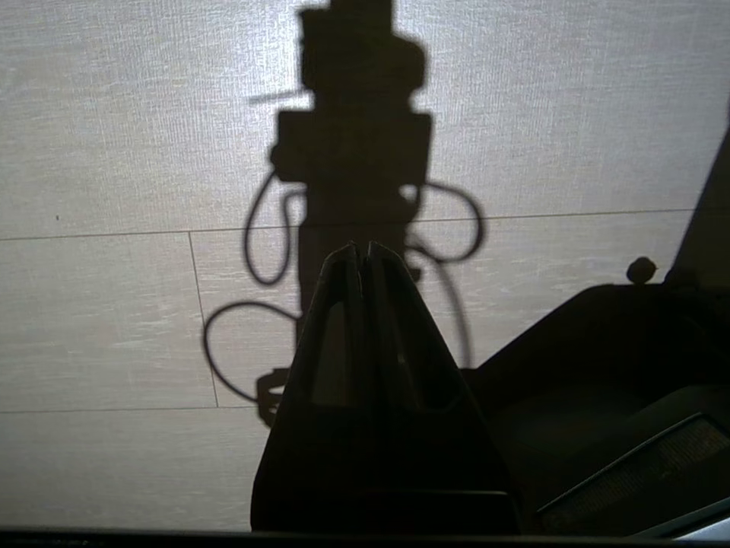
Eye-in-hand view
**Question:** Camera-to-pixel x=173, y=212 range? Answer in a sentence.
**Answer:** The distance from the camera to pixel x=173, y=212 is 422 millimetres.

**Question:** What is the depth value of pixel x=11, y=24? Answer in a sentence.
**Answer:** In camera coordinates, pixel x=11, y=24 has a depth of 356 millimetres.

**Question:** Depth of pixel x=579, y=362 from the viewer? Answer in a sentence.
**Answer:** Along the camera's viewing axis, pixel x=579, y=362 is 512 millimetres out.

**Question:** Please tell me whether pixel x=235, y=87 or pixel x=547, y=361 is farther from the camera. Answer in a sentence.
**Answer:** Of the two, pixel x=235, y=87 and pixel x=547, y=361, the farther is pixel x=547, y=361.

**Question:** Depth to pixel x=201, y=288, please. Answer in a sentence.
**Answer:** The camera is separated from pixel x=201, y=288 by 452 millimetres.

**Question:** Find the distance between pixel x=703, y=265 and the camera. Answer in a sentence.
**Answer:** In this image, the depth of pixel x=703, y=265 is roughly 480 millimetres.

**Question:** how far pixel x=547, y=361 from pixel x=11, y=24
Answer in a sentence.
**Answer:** The vector from pixel x=547, y=361 to pixel x=11, y=24 has a length of 555 millimetres.

